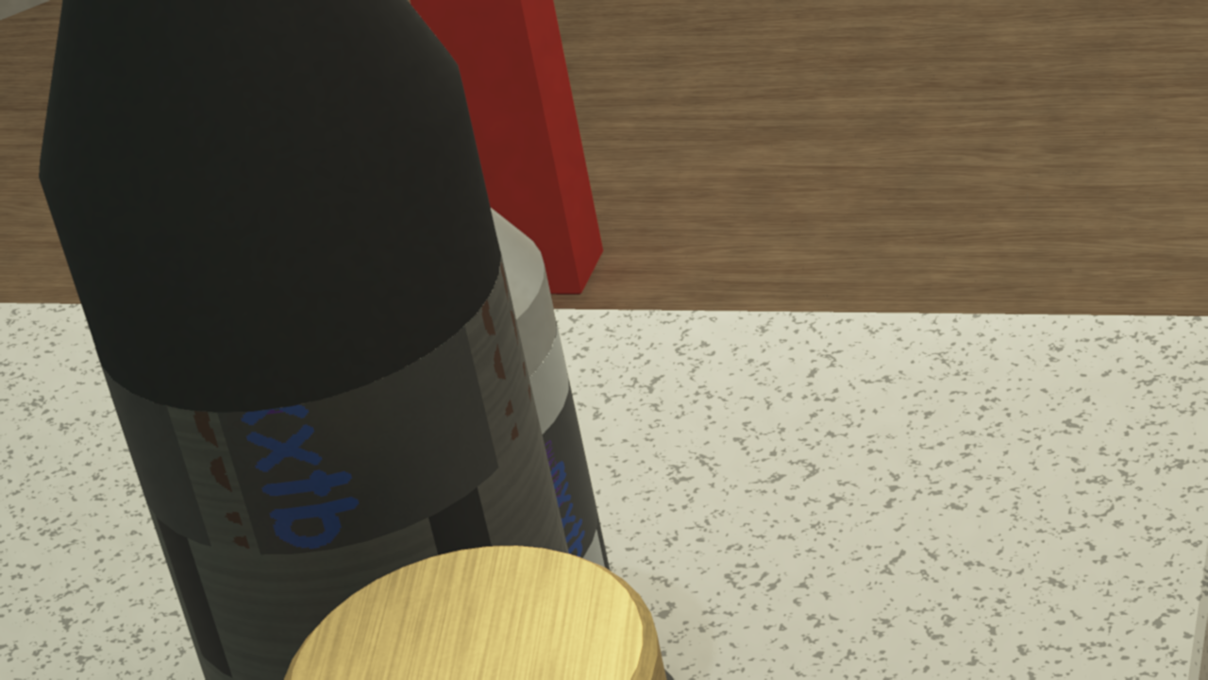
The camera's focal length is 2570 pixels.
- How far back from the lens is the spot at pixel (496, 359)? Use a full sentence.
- The spot at pixel (496, 359) lies at roughly 18.3 inches from the camera.
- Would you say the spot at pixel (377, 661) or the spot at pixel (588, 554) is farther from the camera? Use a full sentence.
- Between the spot at pixel (377, 661) and the spot at pixel (588, 554), the object deeper in the scene is the spot at pixel (588, 554).
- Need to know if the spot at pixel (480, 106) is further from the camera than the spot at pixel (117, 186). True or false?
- True.
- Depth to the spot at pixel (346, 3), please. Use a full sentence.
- From the viewpoint of this photo, the spot at pixel (346, 3) is 16.8 inches away.
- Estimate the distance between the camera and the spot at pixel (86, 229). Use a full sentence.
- In camera coordinates, the spot at pixel (86, 229) has a depth of 17.0 inches.
